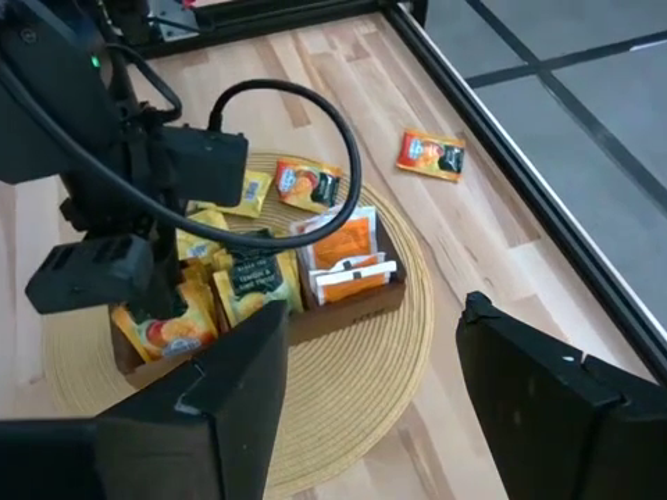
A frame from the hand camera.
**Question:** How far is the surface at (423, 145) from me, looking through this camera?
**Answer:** 54.8 cm

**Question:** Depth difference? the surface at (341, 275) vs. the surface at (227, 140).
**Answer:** 7.9 cm

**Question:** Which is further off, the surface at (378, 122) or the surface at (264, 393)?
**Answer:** The surface at (378, 122)

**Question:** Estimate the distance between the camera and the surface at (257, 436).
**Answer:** 8.0 cm

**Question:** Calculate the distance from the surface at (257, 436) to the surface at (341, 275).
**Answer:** 28.3 cm

